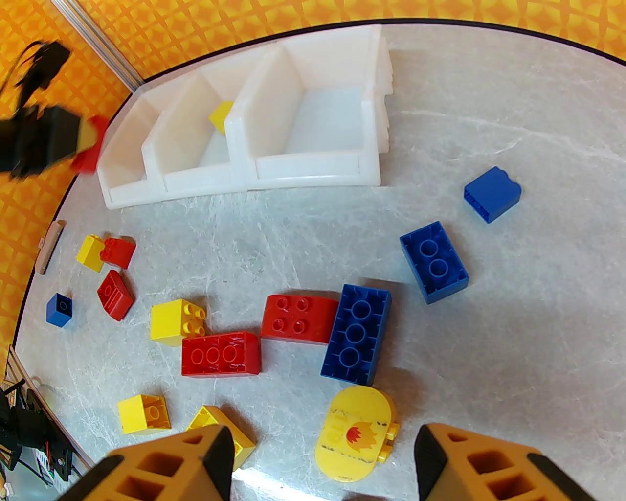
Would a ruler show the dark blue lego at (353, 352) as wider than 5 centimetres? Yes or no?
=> No.
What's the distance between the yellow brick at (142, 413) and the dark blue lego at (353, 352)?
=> 18.7 centimetres.
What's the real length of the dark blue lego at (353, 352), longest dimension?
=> 6.4 centimetres.
